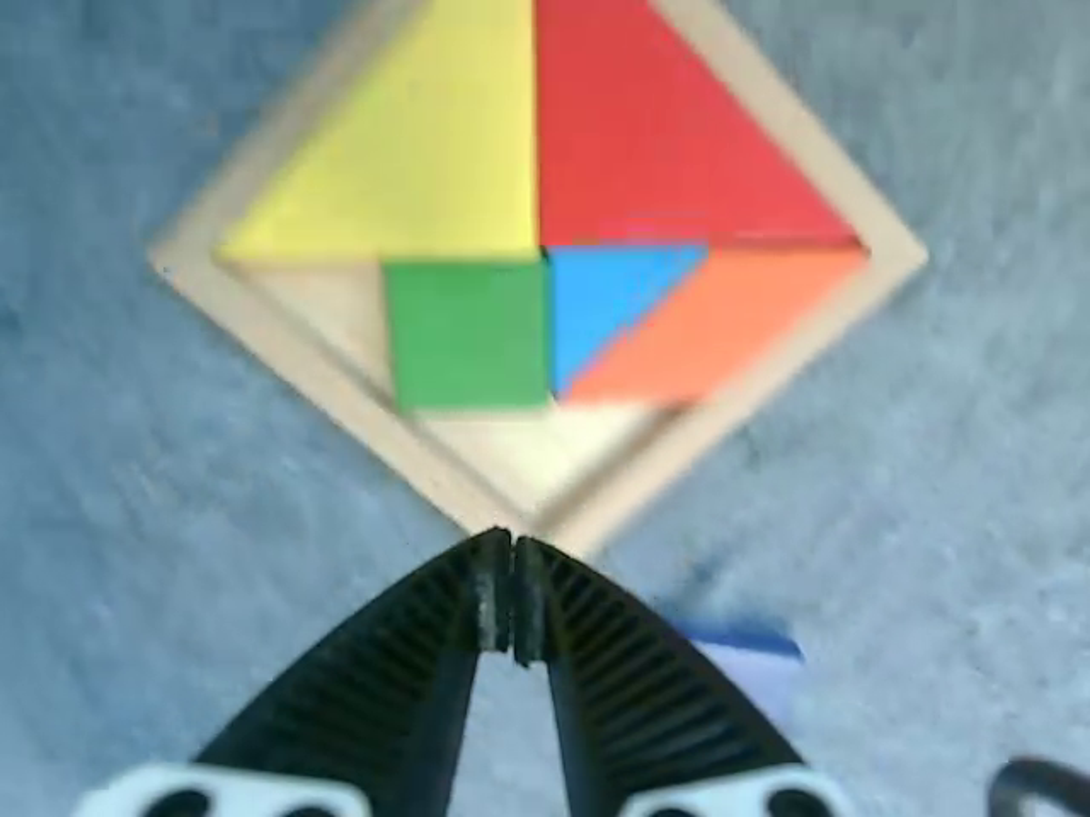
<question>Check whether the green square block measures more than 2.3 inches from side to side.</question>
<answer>Nope.</answer>
